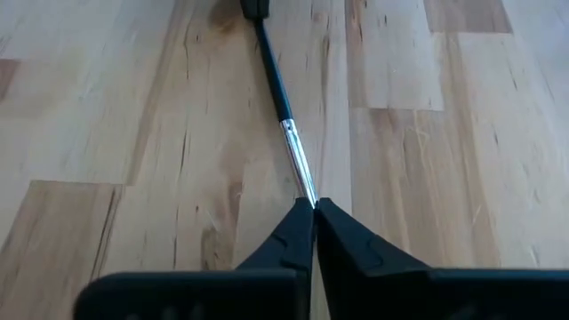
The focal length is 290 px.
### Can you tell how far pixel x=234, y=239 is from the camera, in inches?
Looks like 3.8 inches.

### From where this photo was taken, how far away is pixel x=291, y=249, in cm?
6.6 centimeters.

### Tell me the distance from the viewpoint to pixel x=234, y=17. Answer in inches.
5.2 inches.

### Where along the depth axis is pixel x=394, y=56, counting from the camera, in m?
It's 0.125 meters away.

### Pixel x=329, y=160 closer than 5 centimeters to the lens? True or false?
False

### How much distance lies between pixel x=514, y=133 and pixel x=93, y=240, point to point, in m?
Estimated: 0.160 meters.

